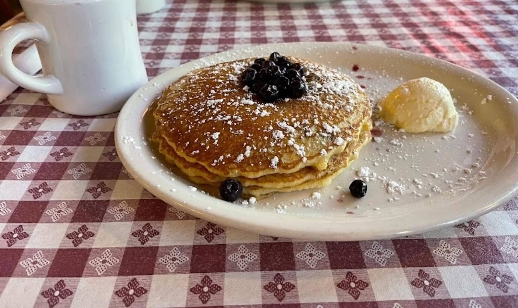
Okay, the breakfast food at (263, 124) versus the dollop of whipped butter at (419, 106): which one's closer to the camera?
the breakfast food
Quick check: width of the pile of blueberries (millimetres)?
44mm
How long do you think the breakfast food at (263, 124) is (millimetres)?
142mm
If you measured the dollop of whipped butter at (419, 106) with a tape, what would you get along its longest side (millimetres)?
58mm
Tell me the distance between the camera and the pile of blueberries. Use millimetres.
395mm
